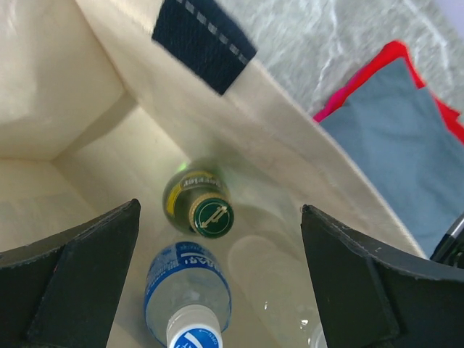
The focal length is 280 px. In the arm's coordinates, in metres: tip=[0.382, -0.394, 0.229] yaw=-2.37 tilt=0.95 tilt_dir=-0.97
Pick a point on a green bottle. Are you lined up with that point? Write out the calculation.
Green bottle: pixel (197, 206)
Going straight down, the gripper lands at: (212, 207)
Offset right in the image ≈ -0.008 m
Offset up in the image ≈ 0.000 m
Image right, in the arm's axes = (cos(yaw), sin(yaw)) = (cos(-2.37), sin(-2.37)) = (-0.717, -0.697)
Image up, in the arm's axes = (-sin(yaw), cos(yaw)) = (0.697, -0.717)
Move = offset right × image right + offset up × image up = -0.008 × (-0.717, -0.697) + 0.000 × (0.697, -0.717) = (0.006, 0.006) m
Target = tip + move = (0.382, -0.394) + (0.006, 0.006) = (0.388, -0.388) m
Distance to move = √(0.006² + 0.006²) = 0.008 m
Lined up (within 0.02 m)? 0.008 < 0.02, so yes
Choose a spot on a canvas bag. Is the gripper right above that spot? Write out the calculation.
Canvas bag: pixel (104, 112)
Going straight down, the gripper lands at: (212, 207)
Offset right in the image ≈ -0.096 m
Offset up in the image ≈ 0.093 m
Image right, in the arm's axes = (cos(yaw), sin(yaw)) = (cos(-2.37), sin(-2.37)) = (-0.717, -0.697)
Image up, in the arm's axes = (-sin(yaw), cos(yaw)) = (0.697, -0.717)
Move = offset right × image right + offset up × image up = -0.096 × (-0.717, -0.697) + 0.093 × (0.697, -0.717) = (0.134, 0.000) m
Target = tip + move = (0.382, -0.394) + (0.134, 0.000) = (0.516, -0.394) m
Distance to move = √(0.134² + 0.000²) = 0.134 m
Lined up (within 0.02 m)? 0.134 ≥ 0.02, so no
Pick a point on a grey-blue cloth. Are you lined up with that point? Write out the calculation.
Grey-blue cloth: pixel (388, 126)
Going straight down, the gripper lands at: (212, 207)
Offset right in the image ≈ 0.241 m
Offset up in the image ≈ 0.092 m
Image right, in the arm's axes = (cos(yaw), sin(yaw)) = (cos(-2.37), sin(-2.37)) = (-0.717, -0.697)
Image up, in the arm's axes = (-sin(yaw), cos(yaw)) = (0.697, -0.717)
Move = offset right × image right + offset up × image up = 0.241 × (-0.717, -0.697) + 0.092 × (0.697, -0.717) = (-0.109, -0.234) m
Target = tip + move = (0.382, -0.394) + (-0.109, -0.234) = (0.273, -0.628) m
Distance to move = √((-0.109)² + (-0.234)²) = 0.258 m
Lined up (within 0.02 m)? 0.258 ≥ 0.02, so no
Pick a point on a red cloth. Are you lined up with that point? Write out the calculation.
Red cloth: pixel (395, 50)
Going straight down, the gripper lands at: (212, 207)
Offset right in the image ≈ 0.256 m
Offset up in the image ≈ 0.193 m
Image right, in the arm's axes = (cos(yaw), sin(yaw)) = (cos(-2.37), sin(-2.37)) = (-0.717, -0.697)
Image up, in the arm's axes = (-sin(yaw), cos(yaw)) = (0.697, -0.717)
Move = offset right × image right + offset up × image up = 0.256 × (-0.717, -0.697) + 0.193 × (0.697, -0.717) = (-0.049, -0.317) m
Target = tip + move = (0.382, -0.394) + (-0.049, -0.317) = (0.333, -0.711) m
Distance to move = √((-0.049)² + (-0.317)²) = 0.321 m
Lined up (within 0.02 m)? 0.321 ≥ 0.02, so no
